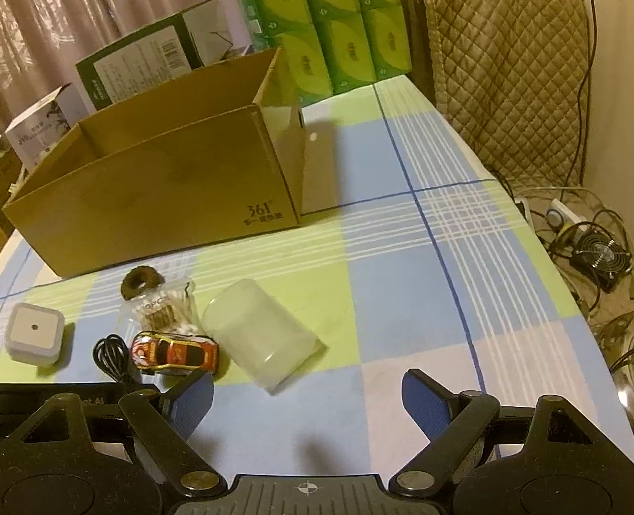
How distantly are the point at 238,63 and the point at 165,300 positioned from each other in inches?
12.45

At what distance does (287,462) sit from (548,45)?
33.36 inches

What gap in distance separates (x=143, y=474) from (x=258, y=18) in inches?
22.09

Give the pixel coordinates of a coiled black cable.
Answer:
[112, 357]

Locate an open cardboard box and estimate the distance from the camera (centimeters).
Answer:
(161, 187), 31.1 centimeters

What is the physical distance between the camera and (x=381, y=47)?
0.55 meters

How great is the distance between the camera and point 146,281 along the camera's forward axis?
33.6 centimetres

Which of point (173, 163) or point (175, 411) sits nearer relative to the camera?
point (175, 411)

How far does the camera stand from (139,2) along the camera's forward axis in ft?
3.72

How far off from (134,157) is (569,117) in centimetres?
85.4

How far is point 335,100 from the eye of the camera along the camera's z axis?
0.55 meters

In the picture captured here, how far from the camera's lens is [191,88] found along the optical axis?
0.44 metres

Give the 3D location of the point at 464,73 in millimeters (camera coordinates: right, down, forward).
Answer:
(285, -362, 612)

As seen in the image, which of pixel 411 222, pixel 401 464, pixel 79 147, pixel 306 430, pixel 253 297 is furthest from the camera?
pixel 79 147

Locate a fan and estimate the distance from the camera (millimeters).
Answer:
(600, 254), 575 millimeters

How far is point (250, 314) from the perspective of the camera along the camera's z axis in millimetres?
252

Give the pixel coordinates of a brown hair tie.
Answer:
[141,282]

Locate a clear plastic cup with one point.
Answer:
(262, 335)

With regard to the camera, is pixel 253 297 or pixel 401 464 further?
pixel 253 297

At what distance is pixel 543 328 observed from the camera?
218mm

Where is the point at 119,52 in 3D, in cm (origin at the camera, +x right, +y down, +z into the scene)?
(-30.2, -32.7, 44.9)

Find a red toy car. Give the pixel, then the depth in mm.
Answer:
(176, 352), 237 mm

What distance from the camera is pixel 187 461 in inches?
2.32
